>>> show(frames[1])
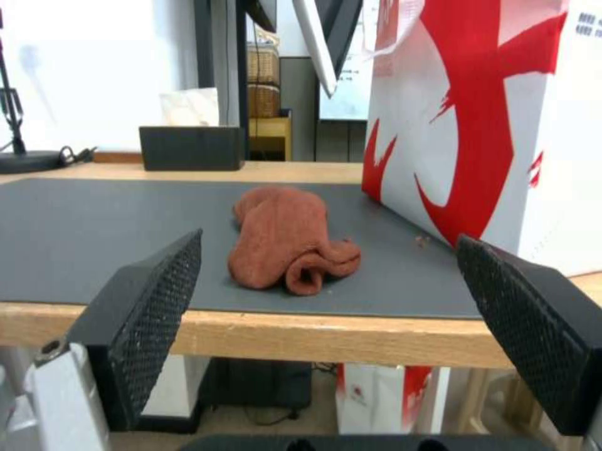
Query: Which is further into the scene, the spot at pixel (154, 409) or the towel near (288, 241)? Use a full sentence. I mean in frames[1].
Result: Of the spot at pixel (154, 409) and the towel near (288, 241), the one with the larger depth is the spot at pixel (154, 409).
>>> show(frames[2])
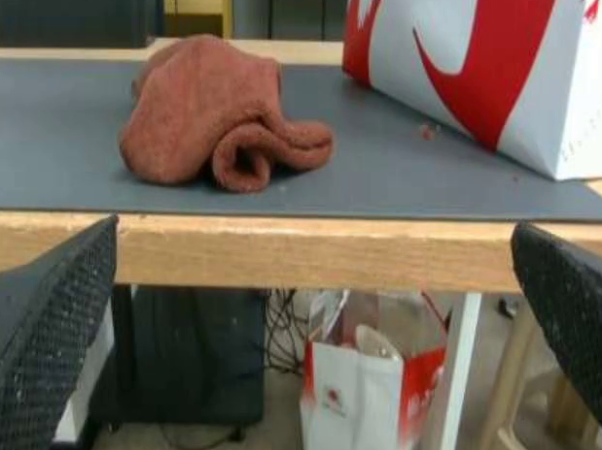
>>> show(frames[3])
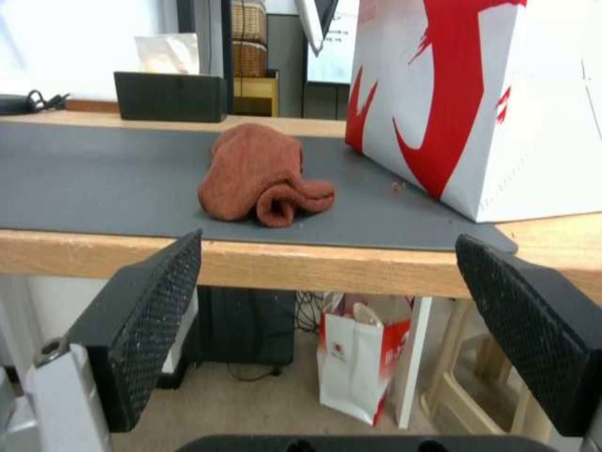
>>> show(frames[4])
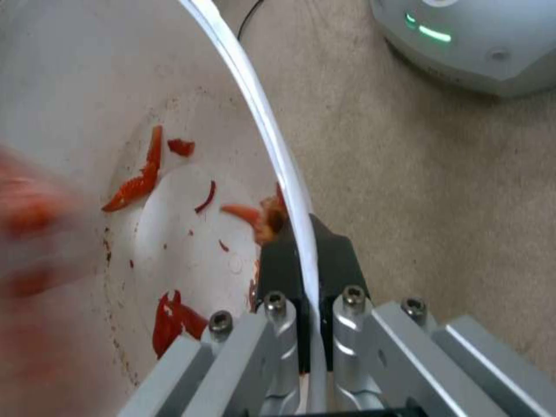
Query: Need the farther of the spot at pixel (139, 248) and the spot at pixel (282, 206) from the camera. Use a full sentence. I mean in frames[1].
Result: Comparing the spot at pixel (139, 248) with the spot at pixel (282, 206), the object at greater depth is the spot at pixel (139, 248).
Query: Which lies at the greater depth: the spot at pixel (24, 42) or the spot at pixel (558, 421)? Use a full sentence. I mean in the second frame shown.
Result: For the spot at pixel (24, 42) versus the spot at pixel (558, 421), the deeper object is the spot at pixel (558, 421).
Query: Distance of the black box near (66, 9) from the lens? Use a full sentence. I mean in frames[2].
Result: The black box near (66, 9) is at a depth of 66.2 centimetres.
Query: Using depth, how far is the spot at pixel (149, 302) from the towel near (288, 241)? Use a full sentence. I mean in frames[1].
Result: distance from the spot at pixel (149, 302) to the towel near (288, 241) is roughly 18.1 centimetres
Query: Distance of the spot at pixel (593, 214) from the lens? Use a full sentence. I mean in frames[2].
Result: The spot at pixel (593, 214) appears at a camera distance of 25.0 centimetres.
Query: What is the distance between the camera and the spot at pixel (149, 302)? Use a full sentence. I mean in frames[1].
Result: The image puts the spot at pixel (149, 302) at a depth of 8.2 centimetres.
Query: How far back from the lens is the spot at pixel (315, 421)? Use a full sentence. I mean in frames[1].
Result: The distance between the camera and the spot at pixel (315, 421) comes out to 111.3 centimetres.
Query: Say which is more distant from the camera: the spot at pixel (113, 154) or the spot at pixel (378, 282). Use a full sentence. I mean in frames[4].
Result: Of the pair the spot at pixel (113, 154) and the spot at pixel (378, 282), the one farther out is the spot at pixel (378, 282).
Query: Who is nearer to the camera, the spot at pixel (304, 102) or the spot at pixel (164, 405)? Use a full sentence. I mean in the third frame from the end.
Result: Checking the spot at pixel (304, 102) against the spot at pixel (164, 405), the one with less depth is the spot at pixel (304, 102).
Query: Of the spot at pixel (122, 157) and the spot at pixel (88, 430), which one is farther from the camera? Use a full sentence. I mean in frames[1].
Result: Checking the spot at pixel (88, 430) against the spot at pixel (122, 157), the farther from the camera turns out to be the spot at pixel (122, 157).
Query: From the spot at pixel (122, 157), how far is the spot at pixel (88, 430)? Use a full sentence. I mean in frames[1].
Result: The segment joining the spot at pixel (122, 157) and the spot at pixel (88, 430) has a length of 91.3 centimetres.
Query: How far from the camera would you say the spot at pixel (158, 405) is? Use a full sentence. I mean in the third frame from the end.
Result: In camera coordinates, the spot at pixel (158, 405) has a depth of 116.8 centimetres.
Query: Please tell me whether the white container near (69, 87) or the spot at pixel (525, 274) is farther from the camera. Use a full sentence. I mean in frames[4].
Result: Of the white container near (69, 87) and the spot at pixel (525, 274), the one with the larger depth is the spot at pixel (525, 274).
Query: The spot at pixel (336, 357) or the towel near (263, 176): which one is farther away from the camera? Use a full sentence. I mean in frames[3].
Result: Of the spot at pixel (336, 357) and the towel near (263, 176), the one sitting further away is the spot at pixel (336, 357).
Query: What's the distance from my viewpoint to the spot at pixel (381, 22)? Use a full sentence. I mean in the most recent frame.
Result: The spot at pixel (381, 22) sits 60.3 centimetres from the camera.
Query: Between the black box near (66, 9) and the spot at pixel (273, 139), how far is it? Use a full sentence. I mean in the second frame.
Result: Measured point to point, the spot at pixel (273, 139) and the black box near (66, 9) are 56.3 centimetres apart.
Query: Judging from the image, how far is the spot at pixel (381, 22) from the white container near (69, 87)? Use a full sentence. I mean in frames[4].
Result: Taking depth into account, the spot at pixel (381, 22) and the white container near (69, 87) are 59.8 centimetres apart.
